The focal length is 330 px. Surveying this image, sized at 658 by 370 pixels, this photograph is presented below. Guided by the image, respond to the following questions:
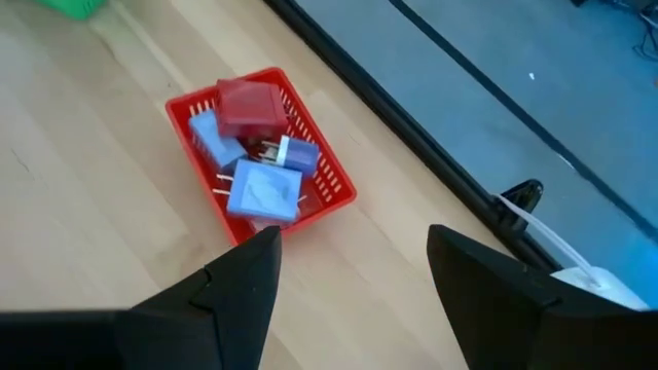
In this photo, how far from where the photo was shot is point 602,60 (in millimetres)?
1961

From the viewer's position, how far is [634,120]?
181.9 cm

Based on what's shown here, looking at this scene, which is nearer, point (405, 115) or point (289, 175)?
point (289, 175)

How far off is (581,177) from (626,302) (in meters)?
1.677

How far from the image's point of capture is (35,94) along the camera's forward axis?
1.062ft

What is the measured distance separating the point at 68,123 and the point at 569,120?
6.743ft

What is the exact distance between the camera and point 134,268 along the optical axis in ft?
0.939

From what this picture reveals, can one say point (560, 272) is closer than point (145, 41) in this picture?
Yes

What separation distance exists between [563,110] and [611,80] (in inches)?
19.04

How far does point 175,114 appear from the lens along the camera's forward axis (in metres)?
0.290

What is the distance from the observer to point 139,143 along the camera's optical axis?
1.075 ft

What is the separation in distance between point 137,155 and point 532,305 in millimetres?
348

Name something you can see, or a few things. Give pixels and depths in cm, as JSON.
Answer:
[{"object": "dark red block", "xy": [248, 106], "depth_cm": 28.9}, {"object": "red basket", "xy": [334, 185], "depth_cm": 31.4}]

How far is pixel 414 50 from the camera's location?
1.648m

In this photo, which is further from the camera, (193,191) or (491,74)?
(491,74)

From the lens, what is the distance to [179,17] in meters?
0.393

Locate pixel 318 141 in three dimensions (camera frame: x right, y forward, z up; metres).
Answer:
(-0.009, 0.311, 0.040)

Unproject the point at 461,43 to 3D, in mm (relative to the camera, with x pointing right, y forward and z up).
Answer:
(698, 1743, 737)
